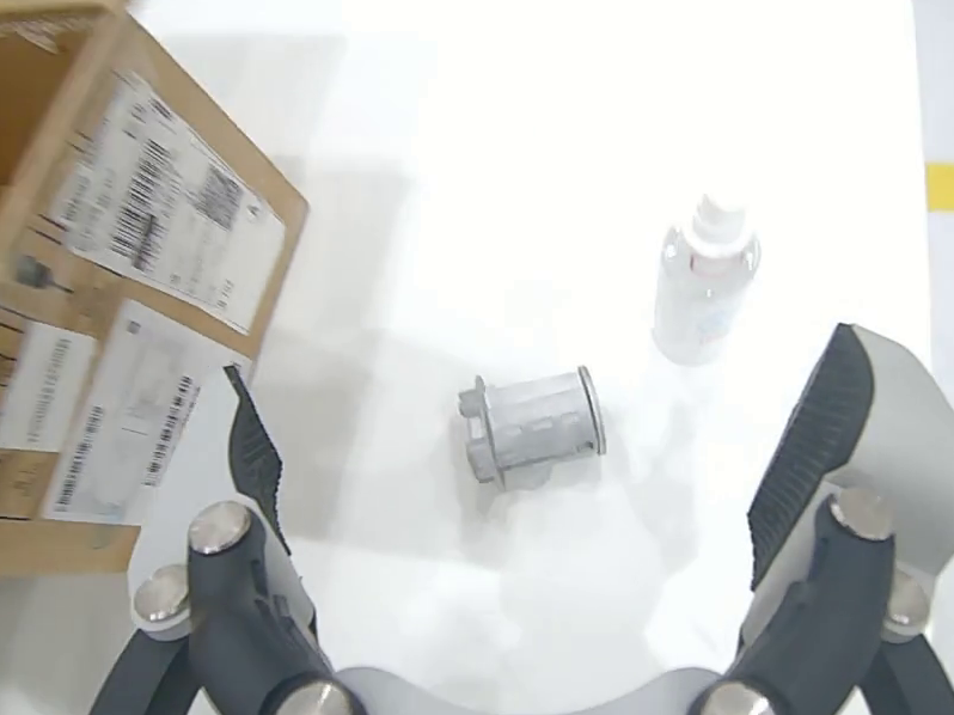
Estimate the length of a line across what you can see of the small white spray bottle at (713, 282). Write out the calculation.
Actual size ~ 3.6 cm
Edge pixels: (659, 265), (745, 293)
Size in the image = sqrt((745 - 659)**2 + (293 - 265)**2) = 90 px
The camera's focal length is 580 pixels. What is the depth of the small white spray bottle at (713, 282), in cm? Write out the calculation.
Depth = focal length * actual size / size in the image = 580 * 3.6 / 90 = 23.2 cm
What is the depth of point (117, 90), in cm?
22.9
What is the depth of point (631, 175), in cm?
34.9
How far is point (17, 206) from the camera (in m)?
0.20
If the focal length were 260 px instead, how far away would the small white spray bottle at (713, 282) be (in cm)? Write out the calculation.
Depth = focal length * actual size / size in the image = 260 * 3.6 / 90 = 10.4 cm
